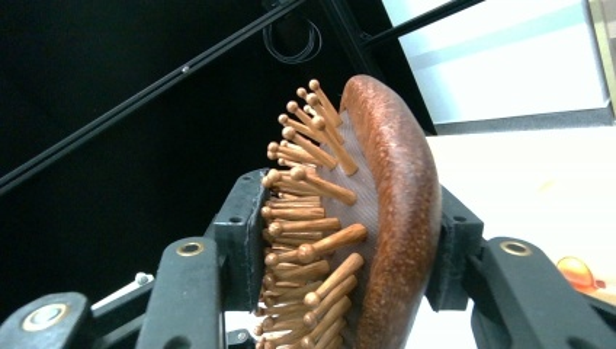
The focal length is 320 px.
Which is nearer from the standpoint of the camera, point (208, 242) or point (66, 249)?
point (208, 242)

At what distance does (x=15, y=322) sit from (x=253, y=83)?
1.388 meters

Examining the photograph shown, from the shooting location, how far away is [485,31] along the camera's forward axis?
127.8 centimetres

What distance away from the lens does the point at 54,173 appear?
1047 millimetres

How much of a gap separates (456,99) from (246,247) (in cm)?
172.7

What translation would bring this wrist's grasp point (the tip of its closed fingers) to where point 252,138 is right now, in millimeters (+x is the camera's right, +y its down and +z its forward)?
(-249, -161, 1267)

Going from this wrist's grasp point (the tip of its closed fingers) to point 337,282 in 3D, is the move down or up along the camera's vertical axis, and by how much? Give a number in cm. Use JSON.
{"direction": "down", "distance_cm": 2.0}

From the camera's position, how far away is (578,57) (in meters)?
1.131

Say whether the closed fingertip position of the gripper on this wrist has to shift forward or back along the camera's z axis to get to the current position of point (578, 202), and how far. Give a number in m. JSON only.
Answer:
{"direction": "forward", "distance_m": 0.194}

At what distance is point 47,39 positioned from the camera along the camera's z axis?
1.010m

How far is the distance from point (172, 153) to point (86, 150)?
275 mm

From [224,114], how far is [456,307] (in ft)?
4.311

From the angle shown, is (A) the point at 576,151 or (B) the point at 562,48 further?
(B) the point at 562,48

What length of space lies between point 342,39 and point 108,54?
36.99 inches

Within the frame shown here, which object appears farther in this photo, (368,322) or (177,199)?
(177,199)

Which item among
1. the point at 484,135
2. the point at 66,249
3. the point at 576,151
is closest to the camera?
the point at 576,151

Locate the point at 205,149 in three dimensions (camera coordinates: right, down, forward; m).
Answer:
(-0.411, -0.102, 1.280)

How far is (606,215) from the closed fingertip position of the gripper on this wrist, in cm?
31.2

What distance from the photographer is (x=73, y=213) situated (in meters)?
1.089

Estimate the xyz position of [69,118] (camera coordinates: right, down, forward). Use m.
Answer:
(-0.802, -0.188, 1.056)

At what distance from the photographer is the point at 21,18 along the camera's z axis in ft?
3.206

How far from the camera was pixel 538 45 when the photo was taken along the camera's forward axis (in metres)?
1.186

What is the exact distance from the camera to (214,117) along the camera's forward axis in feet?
4.217

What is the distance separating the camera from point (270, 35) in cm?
140.0

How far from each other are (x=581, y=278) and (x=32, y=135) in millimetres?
1363

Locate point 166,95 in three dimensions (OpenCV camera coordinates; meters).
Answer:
(-0.526, -0.295, 1.176)

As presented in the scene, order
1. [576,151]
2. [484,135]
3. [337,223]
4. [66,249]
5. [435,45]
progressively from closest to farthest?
[337,223]
[576,151]
[484,135]
[66,249]
[435,45]
